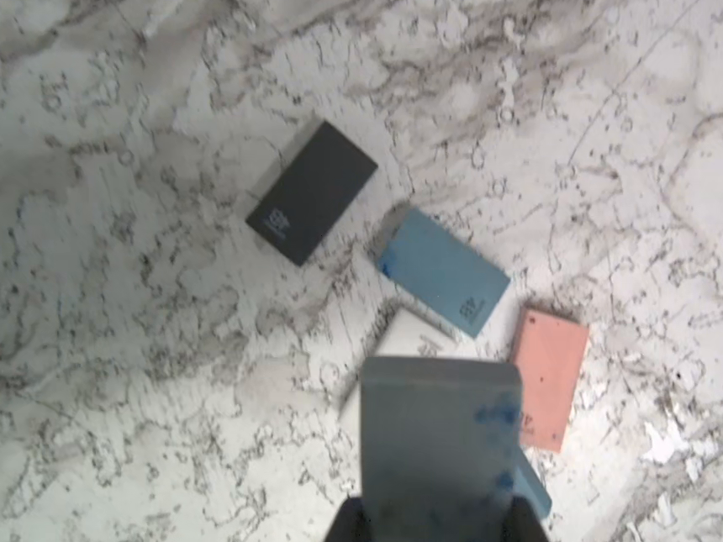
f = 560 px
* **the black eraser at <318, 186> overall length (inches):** 1.7
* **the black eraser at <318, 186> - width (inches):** 1.0
